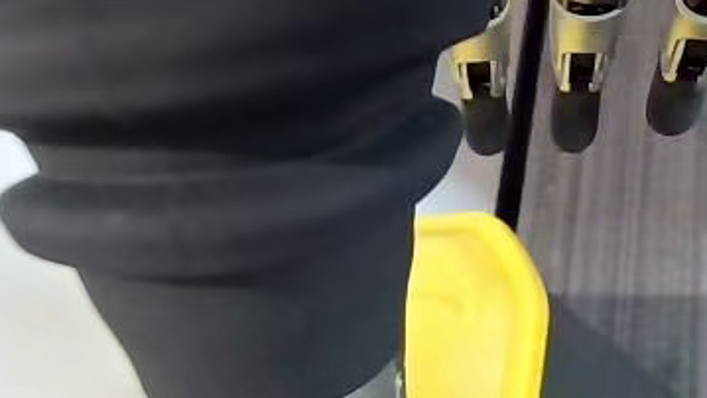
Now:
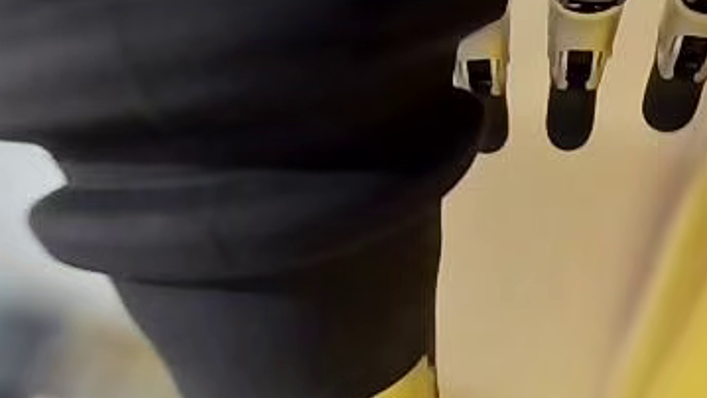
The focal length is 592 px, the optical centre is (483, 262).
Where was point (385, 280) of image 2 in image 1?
on the gripper
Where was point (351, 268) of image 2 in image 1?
on the gripper
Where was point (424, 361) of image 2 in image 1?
on the gripper
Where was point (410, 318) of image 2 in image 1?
on the gripper
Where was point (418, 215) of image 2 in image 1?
on the gripper
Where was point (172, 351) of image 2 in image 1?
on the gripper
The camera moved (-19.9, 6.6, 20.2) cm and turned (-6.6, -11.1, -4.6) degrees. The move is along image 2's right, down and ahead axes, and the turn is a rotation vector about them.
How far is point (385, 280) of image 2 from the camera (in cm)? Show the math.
Match in image 1: it moves with the camera, so can't triangulate
Estimated depth ≈ 6.7 cm
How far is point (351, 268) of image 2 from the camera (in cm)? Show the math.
Match in image 1: it moves with the camera, so can't triangulate
Estimated depth ≈ 6.4 cm
